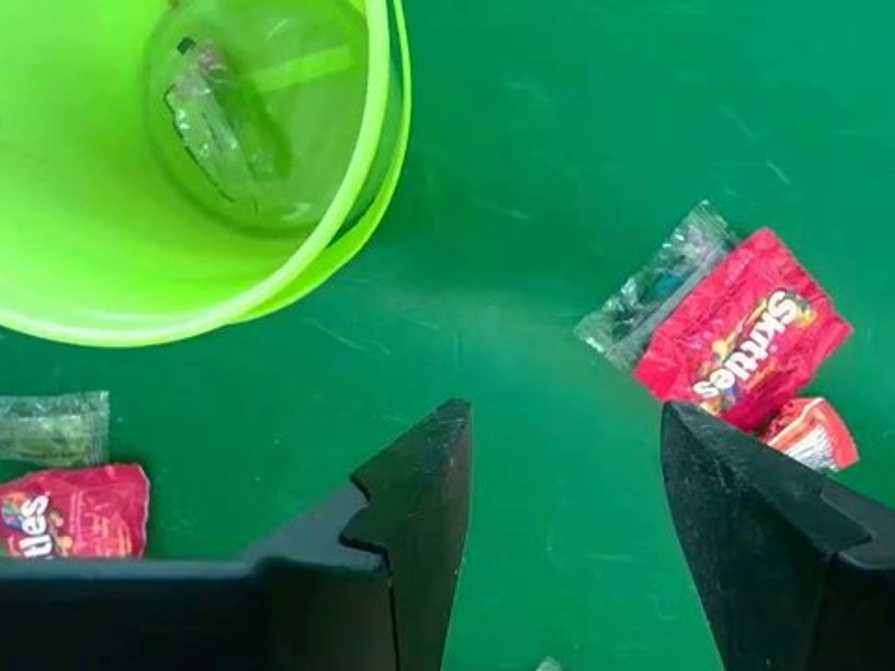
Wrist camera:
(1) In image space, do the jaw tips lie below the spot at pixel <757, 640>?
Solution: No.
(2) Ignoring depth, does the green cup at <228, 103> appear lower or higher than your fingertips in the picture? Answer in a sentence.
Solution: In the picture, the green cup at <228, 103> appears higher than the fingertips.
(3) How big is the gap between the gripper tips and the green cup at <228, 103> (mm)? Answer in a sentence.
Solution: It's 209 mm.
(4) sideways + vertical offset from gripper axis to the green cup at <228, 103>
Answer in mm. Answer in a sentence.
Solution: The gripper should go 127 mm left and 57 mm up.
